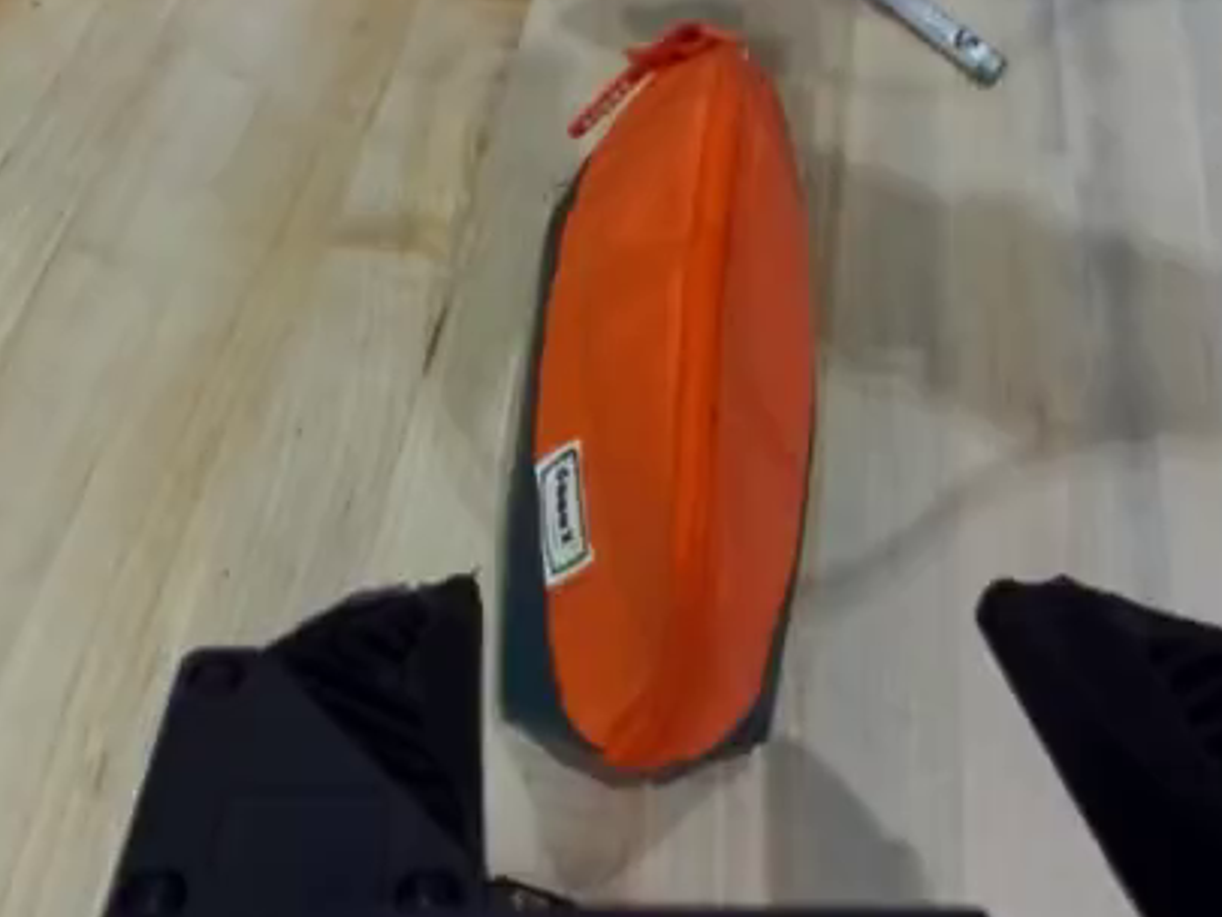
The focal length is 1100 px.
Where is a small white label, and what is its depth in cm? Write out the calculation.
Location: (559, 469)
Opposite edges: (559, 449), (570, 578)
Apparent size = √((570 − 559)² + (578 − 449)²) = 129 px
Actual size ≈ 3.5 cm
Distance from the camera = focal length × actual size / apparent size = 1100 × 3.5 / 129 = 29.8 cm
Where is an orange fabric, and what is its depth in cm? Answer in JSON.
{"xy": [680, 345], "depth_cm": 25.9}
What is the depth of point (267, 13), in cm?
44.8
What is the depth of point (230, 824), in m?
0.113
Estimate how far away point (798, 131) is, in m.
0.437
